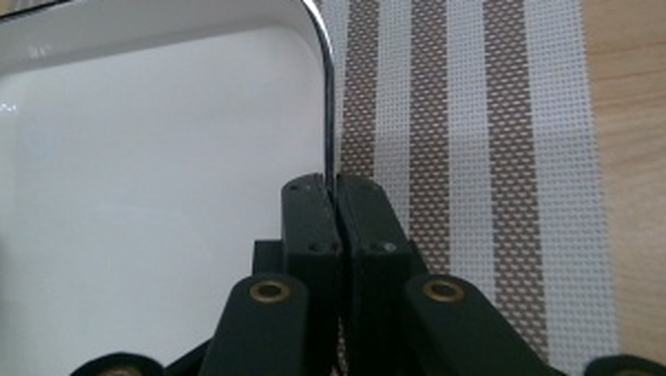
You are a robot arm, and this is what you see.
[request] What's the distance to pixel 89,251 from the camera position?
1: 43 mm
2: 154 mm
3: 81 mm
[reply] 2
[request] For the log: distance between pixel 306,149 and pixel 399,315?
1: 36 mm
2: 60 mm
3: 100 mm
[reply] 2
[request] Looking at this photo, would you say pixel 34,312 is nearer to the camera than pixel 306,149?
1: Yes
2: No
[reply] 2
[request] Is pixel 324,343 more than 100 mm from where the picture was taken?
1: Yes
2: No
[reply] 2
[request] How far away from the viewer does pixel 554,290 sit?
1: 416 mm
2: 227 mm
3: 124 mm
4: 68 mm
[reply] 3
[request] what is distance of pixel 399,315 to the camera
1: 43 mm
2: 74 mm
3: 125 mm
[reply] 2
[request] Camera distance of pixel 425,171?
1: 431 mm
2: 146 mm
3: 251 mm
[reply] 2
